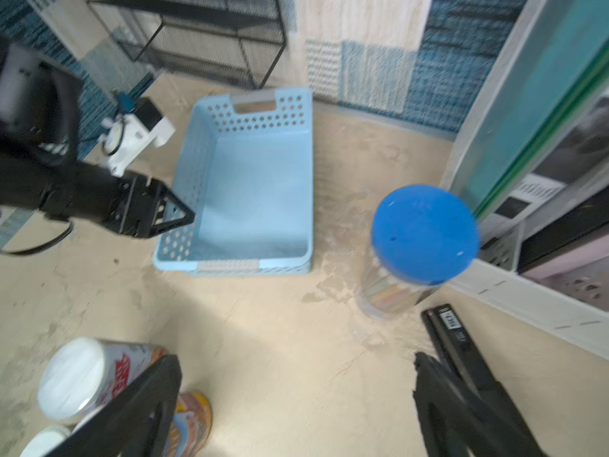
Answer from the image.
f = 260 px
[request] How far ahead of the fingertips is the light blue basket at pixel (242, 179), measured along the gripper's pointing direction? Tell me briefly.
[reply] Approx. 40.2 cm.
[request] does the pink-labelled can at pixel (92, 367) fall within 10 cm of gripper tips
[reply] no
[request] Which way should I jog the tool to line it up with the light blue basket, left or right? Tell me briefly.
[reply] For the light blue basket, it's left.
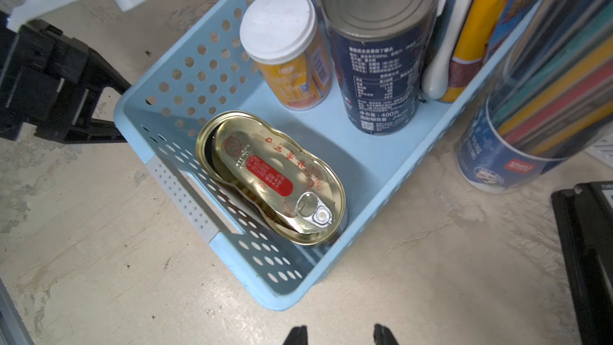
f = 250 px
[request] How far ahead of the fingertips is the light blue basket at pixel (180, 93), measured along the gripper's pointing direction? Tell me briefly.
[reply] Approx. 19.5 cm.
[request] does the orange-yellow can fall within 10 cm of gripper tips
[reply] no
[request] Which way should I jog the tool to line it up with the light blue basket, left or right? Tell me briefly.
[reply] For the light blue basket, it's left.
